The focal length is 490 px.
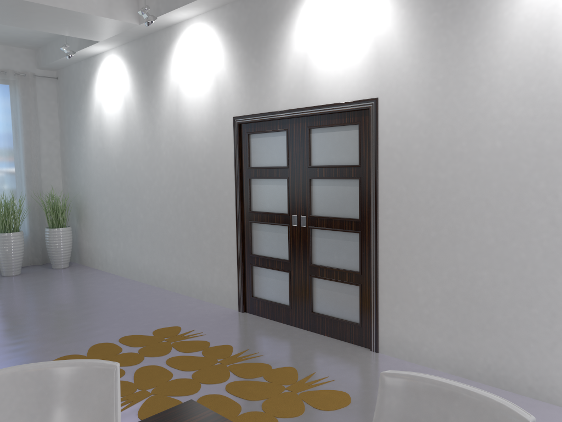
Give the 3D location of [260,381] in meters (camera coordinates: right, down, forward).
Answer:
(-0.14, 1.23, 3.51)

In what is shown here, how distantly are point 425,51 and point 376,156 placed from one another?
85 cm

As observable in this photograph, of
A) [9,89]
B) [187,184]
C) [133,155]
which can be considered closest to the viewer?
[187,184]

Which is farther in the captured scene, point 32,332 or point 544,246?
point 32,332

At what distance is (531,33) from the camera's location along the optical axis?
301cm

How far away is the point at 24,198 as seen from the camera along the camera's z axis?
24.2 feet

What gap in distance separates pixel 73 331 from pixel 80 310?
0.74 meters

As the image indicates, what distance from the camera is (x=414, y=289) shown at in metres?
3.72

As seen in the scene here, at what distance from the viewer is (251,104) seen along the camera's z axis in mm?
4839

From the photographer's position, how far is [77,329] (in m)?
4.74

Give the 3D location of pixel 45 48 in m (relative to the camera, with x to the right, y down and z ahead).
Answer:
(-3.67, -2.53, 7.60)

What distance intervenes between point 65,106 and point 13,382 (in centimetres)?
709

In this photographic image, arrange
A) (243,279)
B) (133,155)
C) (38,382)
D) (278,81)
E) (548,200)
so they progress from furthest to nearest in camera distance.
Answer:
(133,155) > (243,279) > (278,81) > (548,200) > (38,382)

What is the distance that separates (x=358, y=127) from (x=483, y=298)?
5.37 ft

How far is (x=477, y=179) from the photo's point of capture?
331 centimetres

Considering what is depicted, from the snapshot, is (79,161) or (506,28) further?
(79,161)

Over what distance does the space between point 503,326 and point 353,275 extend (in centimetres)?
125

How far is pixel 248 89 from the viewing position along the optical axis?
4850 mm

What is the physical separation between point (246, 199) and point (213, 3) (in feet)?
6.62

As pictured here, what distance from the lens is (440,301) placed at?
3577mm

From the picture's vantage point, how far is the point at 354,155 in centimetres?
406

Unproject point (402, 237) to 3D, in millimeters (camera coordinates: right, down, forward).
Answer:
(935, 201, 3761)

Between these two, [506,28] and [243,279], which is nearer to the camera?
[506,28]
